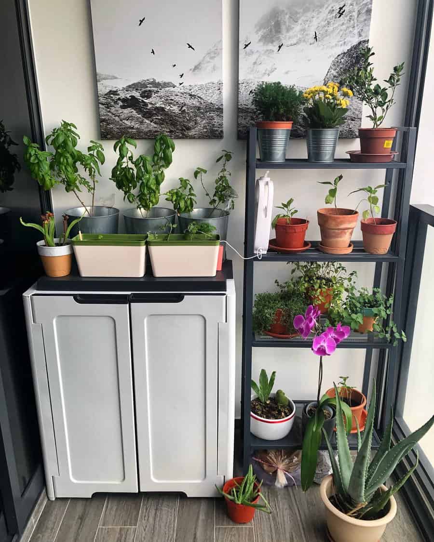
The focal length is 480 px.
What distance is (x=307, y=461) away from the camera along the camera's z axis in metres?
2.03

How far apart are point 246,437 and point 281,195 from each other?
1113 mm

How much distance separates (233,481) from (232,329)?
70 centimetres

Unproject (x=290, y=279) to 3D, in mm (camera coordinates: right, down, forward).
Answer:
(356, 42, 2307)

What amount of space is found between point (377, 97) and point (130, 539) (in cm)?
205

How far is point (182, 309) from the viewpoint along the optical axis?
6.00 feet

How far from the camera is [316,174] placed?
2178 mm

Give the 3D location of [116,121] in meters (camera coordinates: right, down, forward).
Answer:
(-0.44, -0.65, 2.07)

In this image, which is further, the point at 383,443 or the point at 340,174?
the point at 340,174

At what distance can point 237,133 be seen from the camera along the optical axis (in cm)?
210

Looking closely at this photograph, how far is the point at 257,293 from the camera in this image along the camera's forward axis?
7.67 ft

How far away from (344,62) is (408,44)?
0.29 m

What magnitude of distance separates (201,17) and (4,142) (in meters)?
0.94

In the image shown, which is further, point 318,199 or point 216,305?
point 318,199

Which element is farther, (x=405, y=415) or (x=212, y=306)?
(x=405, y=415)

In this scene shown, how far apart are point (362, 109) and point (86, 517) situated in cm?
211

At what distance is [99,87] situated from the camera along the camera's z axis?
2.03 m

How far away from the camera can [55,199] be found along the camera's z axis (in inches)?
86.5

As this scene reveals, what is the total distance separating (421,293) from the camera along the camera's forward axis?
2.23 meters

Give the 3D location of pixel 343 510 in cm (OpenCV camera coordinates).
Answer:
(49, 93, 185)

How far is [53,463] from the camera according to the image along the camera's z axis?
6.66 ft
